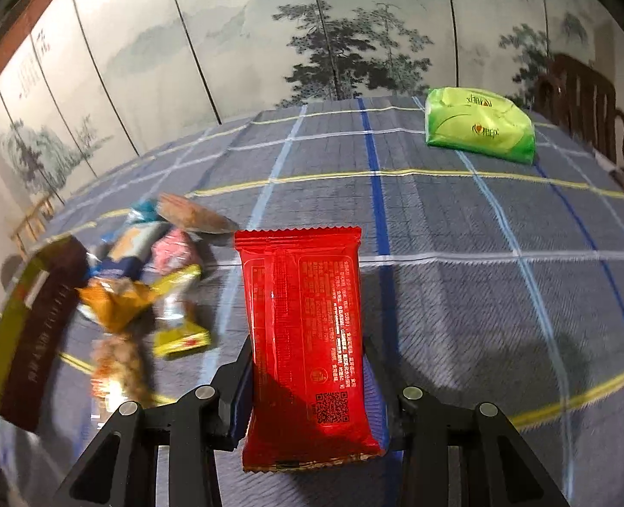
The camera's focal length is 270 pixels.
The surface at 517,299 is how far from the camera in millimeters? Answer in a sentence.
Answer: The z-distance from the camera to the surface at 517,299 is 127 millimetres.
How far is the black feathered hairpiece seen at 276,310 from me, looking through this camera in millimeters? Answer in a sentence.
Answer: No black feathered hairpiece in view, so I can't say.
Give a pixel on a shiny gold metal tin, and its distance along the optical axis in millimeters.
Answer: The camera can't see the shiny gold metal tin from here.
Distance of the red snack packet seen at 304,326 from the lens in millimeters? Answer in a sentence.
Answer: The estimated depth of the red snack packet seen at 304,326 from the camera is 105 millimetres.
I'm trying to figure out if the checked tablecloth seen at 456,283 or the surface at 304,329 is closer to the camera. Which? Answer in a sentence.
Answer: When the checked tablecloth seen at 456,283 and the surface at 304,329 are compared by distance to the camera, the closer is the surface at 304,329.
